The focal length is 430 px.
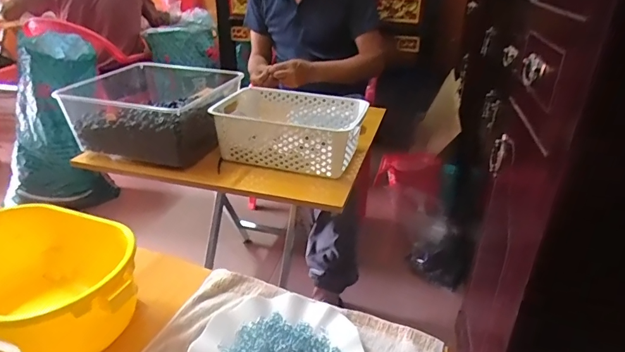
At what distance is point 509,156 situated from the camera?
820 millimetres

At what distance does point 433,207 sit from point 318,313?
38.44 inches

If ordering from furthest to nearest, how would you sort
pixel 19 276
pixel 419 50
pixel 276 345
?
pixel 419 50
pixel 19 276
pixel 276 345

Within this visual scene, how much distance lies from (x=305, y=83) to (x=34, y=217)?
0.901m

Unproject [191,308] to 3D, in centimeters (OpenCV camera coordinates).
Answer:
(-15.1, 16.6, 53.4)

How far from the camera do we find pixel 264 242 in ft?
4.852

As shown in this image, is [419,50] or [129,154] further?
[419,50]

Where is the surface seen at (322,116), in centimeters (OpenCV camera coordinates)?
(2.3, -14.2, 101.5)

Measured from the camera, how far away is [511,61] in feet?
3.165

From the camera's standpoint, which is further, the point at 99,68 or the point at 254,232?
the point at 99,68

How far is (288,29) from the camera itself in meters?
1.492

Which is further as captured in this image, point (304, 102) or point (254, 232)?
point (254, 232)

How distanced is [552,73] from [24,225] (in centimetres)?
75.5

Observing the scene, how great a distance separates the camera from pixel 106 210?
1.806 metres

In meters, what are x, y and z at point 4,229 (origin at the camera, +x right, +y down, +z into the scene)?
(-0.390, 0.068, 0.540)

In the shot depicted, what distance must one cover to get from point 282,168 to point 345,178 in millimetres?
133

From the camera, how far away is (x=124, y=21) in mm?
1846

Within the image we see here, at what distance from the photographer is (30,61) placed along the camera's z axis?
133.6cm

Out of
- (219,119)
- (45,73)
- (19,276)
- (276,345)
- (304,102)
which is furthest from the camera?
(45,73)

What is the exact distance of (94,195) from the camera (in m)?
1.741

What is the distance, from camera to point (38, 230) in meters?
0.560

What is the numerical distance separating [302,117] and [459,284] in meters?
0.760

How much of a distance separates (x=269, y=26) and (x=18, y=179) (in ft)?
3.528
